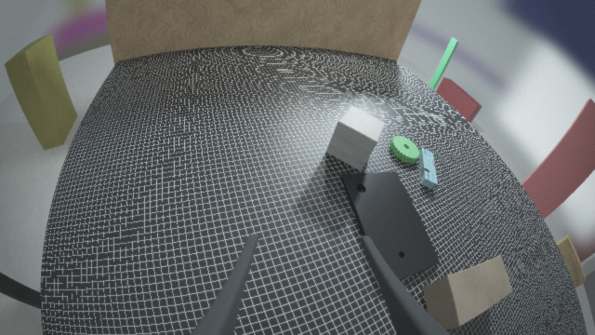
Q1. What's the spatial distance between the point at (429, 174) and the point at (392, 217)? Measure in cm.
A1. About 12.6 cm

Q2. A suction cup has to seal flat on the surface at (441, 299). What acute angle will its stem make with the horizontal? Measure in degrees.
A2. About 0°

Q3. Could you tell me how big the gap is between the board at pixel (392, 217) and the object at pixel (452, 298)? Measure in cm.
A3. About 1.9 cm

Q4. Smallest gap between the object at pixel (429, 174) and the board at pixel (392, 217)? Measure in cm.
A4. About 4.9 cm

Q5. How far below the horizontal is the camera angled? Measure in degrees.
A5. About 47°

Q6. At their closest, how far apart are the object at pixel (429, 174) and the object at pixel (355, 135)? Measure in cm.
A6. About 9.8 cm

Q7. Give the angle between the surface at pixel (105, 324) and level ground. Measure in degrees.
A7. About 0°

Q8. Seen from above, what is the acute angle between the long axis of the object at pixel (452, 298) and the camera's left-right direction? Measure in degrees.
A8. About 4°

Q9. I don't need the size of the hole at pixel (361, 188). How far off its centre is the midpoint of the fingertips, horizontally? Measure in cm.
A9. About 14.7 cm

